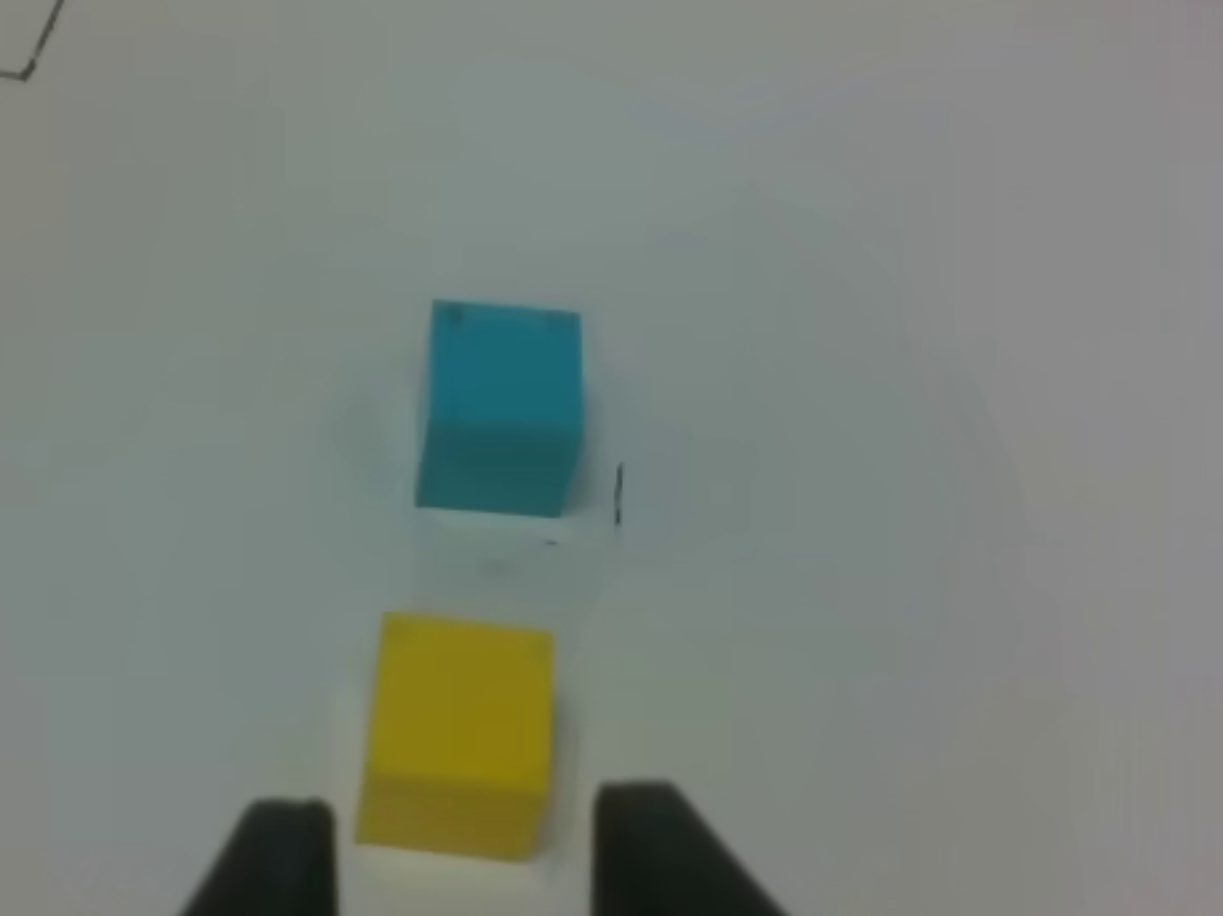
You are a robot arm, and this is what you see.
### How wide does the yellow cube near <463, 709> measure? Report lengths in cm.
4.0cm

### open gripper how much for the small matte light blue cube near <506, 401>? Report lengths in cm.
4.0cm

### Distance of the small matte light blue cube near <506, 401> from the lens? Report lengths in cm.
41.0cm

